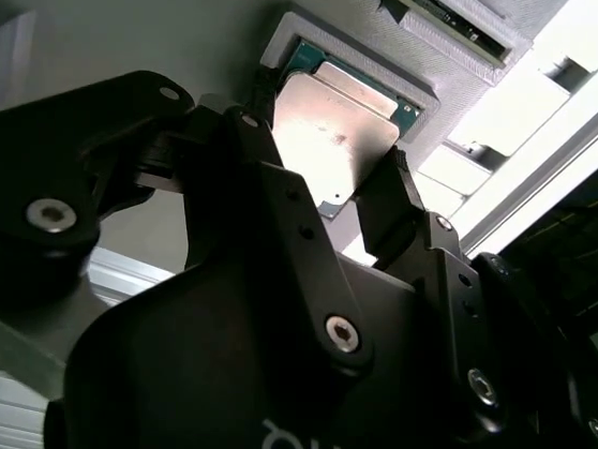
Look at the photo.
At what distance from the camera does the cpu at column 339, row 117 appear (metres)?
Roughly 0.141 m
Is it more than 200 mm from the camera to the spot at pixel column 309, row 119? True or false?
False
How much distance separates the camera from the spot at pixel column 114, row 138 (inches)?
Roughly 3.4 in
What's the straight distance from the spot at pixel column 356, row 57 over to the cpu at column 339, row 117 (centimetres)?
Roughly 2.0 cm
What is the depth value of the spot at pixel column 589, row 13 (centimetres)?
Roughly 13.6 cm
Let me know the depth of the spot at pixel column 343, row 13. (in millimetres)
Roughly 129 mm
